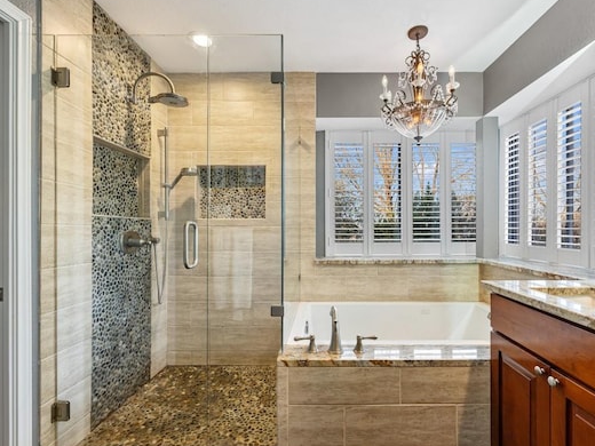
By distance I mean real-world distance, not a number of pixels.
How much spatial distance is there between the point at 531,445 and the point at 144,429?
1911mm

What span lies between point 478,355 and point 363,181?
1.85 metres

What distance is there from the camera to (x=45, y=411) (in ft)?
6.07

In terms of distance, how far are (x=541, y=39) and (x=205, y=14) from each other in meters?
2.05

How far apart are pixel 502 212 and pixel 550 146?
0.71 m

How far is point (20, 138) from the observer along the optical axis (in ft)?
5.72

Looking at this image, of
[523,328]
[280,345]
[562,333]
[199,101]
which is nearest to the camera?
[562,333]

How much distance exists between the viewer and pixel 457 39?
237 cm

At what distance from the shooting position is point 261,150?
7.67 feet

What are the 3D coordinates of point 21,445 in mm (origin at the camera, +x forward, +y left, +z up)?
(1727, 1271, -1031)

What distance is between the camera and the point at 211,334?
2.35m

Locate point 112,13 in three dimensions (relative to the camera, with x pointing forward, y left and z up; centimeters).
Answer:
(224, 110, 126)

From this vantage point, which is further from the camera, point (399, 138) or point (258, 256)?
point (399, 138)

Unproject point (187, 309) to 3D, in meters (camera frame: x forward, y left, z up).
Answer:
(2.37, 0.71, -0.56)

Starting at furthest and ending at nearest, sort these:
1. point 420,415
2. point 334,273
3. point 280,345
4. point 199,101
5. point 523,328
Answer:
point 334,273 → point 199,101 → point 280,345 → point 420,415 → point 523,328

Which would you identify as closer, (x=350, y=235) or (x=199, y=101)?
(x=199, y=101)

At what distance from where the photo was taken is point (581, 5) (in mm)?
1748

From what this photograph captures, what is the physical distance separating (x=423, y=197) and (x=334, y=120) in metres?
1.03

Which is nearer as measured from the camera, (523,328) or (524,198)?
(523,328)

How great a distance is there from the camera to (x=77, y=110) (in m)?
2.03

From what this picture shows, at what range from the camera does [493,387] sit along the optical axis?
1.50 m

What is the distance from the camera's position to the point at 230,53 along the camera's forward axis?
2194 mm

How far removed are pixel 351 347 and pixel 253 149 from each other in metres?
1.36
